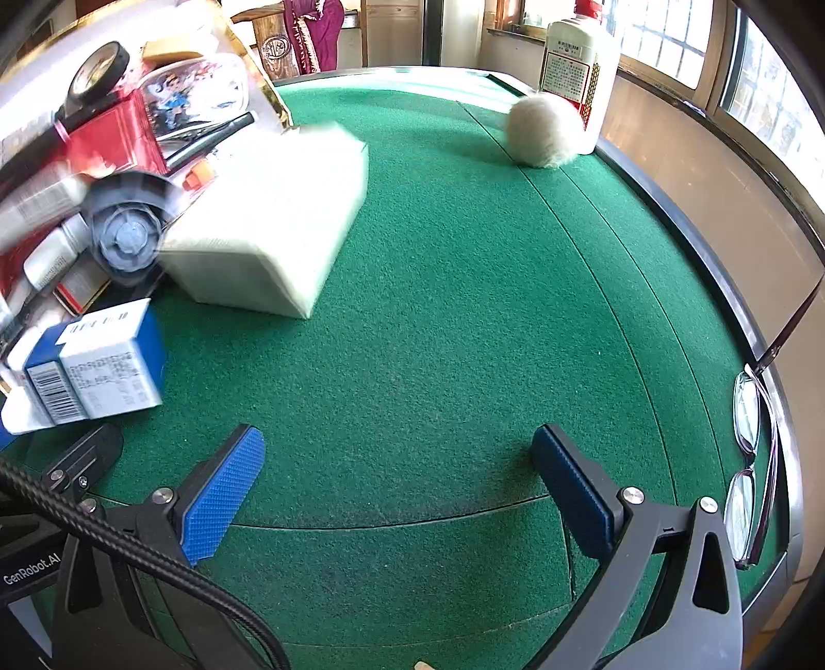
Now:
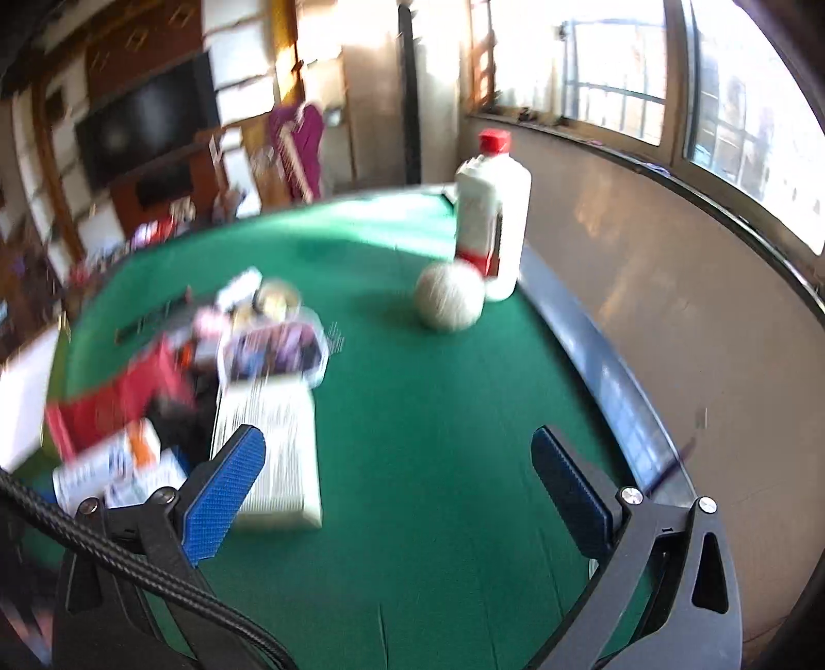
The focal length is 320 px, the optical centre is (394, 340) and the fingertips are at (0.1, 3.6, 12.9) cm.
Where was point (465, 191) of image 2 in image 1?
[563, 37]
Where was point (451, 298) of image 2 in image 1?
[553, 123]
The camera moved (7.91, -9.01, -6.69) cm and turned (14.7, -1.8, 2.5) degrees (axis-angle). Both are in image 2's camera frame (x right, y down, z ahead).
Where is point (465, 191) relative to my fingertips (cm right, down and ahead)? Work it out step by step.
Same point in image 1: (563, 37)
Lens distortion: too large to triangulate
Depth ≈ 28.8 cm
Right of the camera ≈ 7.1 cm
Down from the camera ≈ -14.8 cm
Offset = (right, down, depth) - fingertips = (7.1, -14.8, 28.8) - (0.1, 3.6, 12.9) = (7.0, -18.4, 15.9) cm
Between the fingers? no
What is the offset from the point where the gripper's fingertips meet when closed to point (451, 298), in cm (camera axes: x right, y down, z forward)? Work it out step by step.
Same point in image 1: (553, 123)
Lens distortion: too large to triangulate
Depth ≈ 30.0 cm
Right of the camera = (x - centre x) · depth / focal length = (451 - 394) · 30.0 / 320 = 5.3 cm
Down from the camera = (y - centre y) · depth / focal length = (298 - 340) · 30.0 / 320 = -3.9 cm
Offset = (right, down, depth) - fingertips = (5.3, -3.9, 30.0) - (0.1, 3.6, 12.9) = (5.2, -7.5, 17.1) cm
Between the fingers? no
